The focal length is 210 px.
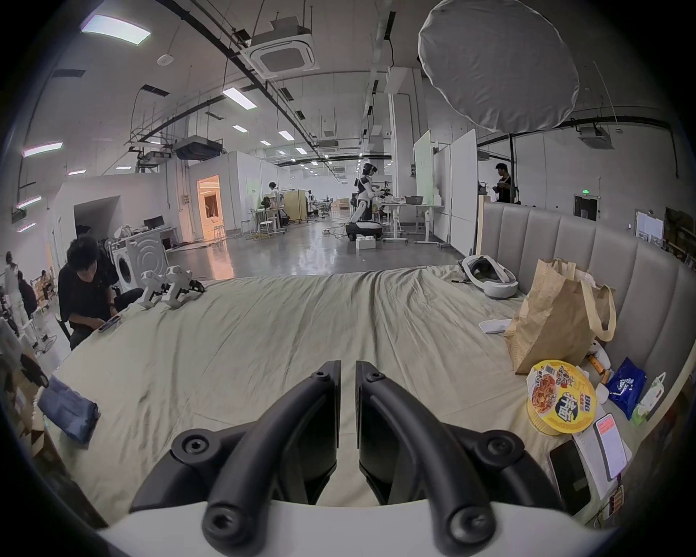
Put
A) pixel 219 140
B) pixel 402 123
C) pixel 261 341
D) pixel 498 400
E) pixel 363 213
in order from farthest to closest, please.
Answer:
pixel 219 140 > pixel 402 123 > pixel 363 213 > pixel 261 341 > pixel 498 400

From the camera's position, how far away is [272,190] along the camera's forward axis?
19.430 ft

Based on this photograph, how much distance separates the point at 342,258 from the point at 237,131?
649.7cm

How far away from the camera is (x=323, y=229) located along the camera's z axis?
5553mm

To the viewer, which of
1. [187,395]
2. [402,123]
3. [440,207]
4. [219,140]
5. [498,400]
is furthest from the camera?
[219,140]

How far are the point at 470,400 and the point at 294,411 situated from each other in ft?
1.314

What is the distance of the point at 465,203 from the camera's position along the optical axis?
242.2cm

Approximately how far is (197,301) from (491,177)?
867.7 cm

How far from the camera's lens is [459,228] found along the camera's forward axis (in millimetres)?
2739

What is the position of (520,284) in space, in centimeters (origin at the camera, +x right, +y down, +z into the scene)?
(69.7, 2.0, 64.7)

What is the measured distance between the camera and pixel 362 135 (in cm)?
607.6

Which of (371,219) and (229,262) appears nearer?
(229,262)

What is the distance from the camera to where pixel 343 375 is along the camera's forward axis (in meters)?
0.408

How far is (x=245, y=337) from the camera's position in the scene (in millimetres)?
528

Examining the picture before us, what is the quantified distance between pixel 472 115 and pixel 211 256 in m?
5.020

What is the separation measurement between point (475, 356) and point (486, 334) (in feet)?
0.333

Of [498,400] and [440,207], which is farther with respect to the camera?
[440,207]

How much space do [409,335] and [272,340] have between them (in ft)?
1.211

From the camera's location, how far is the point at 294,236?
4.951m

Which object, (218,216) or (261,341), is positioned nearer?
(261,341)

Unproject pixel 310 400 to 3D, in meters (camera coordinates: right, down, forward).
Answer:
(-0.015, 0.047, 0.071)

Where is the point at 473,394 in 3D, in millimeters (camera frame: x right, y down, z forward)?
(250, 228, 319)

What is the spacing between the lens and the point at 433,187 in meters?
3.223
